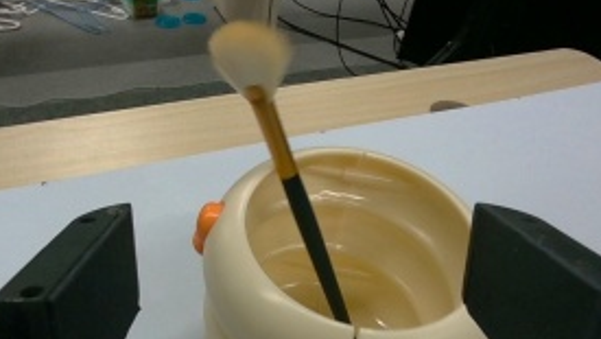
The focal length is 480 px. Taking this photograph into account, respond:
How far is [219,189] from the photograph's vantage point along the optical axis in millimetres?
302

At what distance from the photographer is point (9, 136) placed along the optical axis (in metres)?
0.345

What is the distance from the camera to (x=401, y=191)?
197mm

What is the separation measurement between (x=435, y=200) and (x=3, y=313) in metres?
0.154

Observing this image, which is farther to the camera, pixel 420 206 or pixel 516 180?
pixel 516 180

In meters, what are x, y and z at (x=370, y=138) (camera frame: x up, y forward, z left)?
(0.023, 0.368, -0.052)

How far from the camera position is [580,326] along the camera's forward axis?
72 millimetres

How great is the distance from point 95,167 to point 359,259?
211mm

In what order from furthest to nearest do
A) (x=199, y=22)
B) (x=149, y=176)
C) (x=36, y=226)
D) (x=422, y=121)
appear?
1. (x=199, y=22)
2. (x=422, y=121)
3. (x=149, y=176)
4. (x=36, y=226)

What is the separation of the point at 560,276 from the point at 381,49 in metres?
1.888

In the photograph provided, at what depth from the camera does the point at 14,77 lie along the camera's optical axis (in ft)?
4.861

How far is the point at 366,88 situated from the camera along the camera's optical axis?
0.469 meters

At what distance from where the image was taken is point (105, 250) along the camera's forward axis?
79 millimetres

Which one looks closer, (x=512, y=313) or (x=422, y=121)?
(x=512, y=313)

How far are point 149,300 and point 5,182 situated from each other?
157 mm

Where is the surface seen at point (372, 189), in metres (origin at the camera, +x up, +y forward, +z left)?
(-0.009, 0.204, -0.030)

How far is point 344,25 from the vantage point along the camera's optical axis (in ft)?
6.636

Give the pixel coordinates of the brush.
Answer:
[298,189]
